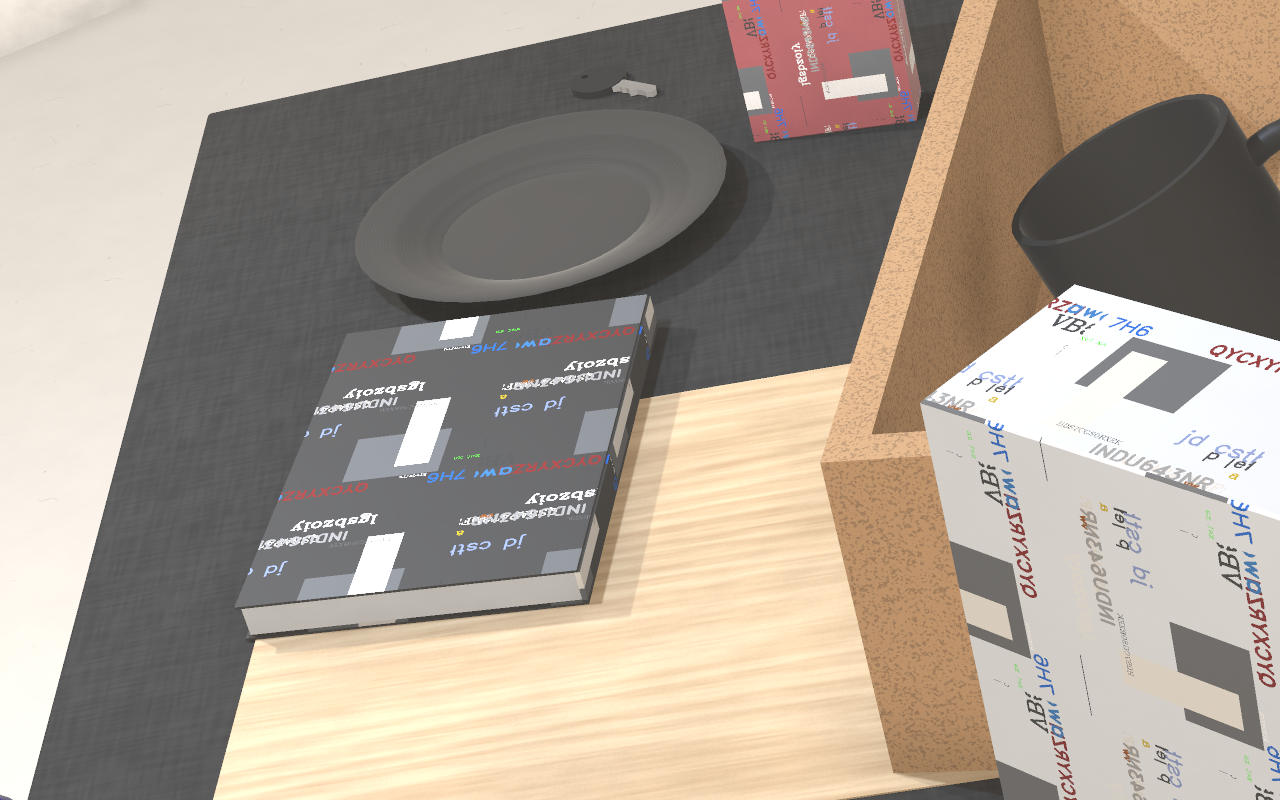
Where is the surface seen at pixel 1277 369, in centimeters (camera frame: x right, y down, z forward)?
(14.4, -0.7, 67.1)

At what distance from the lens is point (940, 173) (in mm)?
1021

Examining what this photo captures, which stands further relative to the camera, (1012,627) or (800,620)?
(800,620)

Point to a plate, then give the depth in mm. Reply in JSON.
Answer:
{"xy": [540, 205], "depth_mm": 1331}

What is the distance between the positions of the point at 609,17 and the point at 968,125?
2.188m

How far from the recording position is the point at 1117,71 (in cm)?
122.0

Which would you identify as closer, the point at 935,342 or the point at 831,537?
the point at 935,342

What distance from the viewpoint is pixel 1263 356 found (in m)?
0.677

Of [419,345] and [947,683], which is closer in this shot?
[947,683]

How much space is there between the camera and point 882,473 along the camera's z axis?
2.892 ft

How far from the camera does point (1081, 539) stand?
0.677 metres

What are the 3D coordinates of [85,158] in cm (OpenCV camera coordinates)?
(-60.0, -26.1, 322.0)

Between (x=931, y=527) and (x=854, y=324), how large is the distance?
0.308 m

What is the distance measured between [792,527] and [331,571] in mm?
170

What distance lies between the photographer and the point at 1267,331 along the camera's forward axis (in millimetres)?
1007

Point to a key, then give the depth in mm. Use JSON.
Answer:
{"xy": [607, 84], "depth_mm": 1424}

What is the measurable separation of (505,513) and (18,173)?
2.237 metres

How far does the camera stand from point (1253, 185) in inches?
39.59

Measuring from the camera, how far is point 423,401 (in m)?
1.182
